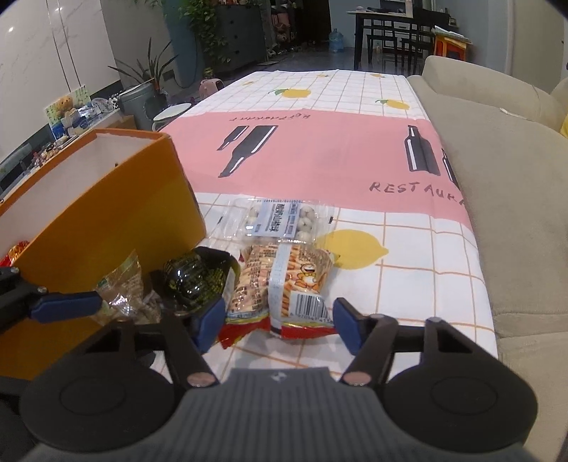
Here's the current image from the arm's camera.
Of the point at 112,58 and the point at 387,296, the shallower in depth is the point at 387,296.
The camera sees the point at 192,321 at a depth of 9 centimeters.
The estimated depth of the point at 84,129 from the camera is 121 centimeters.
